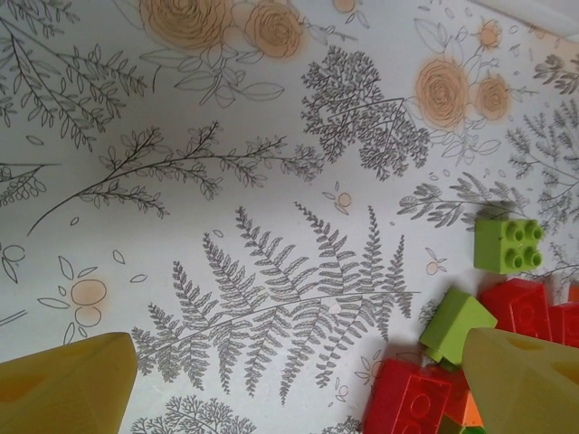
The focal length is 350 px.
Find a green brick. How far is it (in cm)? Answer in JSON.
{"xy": [505, 243], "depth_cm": 20.7}
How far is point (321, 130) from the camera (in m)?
0.179
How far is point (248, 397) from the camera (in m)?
0.172
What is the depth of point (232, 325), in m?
0.168
